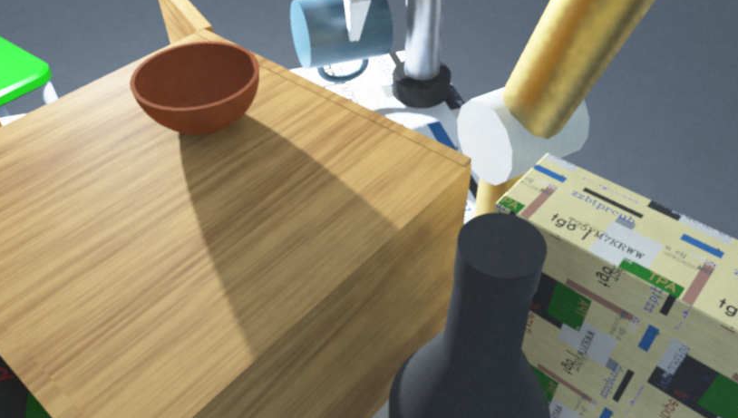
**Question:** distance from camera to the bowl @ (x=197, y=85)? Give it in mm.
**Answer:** Approximately 454 millimetres.

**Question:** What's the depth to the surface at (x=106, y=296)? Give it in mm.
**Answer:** Approximately 325 millimetres.

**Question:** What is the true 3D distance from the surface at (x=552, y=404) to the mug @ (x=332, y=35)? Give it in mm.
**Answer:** Approximately 456 millimetres.

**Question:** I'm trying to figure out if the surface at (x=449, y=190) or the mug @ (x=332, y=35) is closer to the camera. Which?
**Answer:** The surface at (x=449, y=190).

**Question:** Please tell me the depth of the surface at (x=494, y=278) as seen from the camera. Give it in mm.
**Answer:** Approximately 194 millimetres.

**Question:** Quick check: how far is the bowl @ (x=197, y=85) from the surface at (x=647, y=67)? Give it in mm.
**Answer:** Approximately 1962 millimetres.

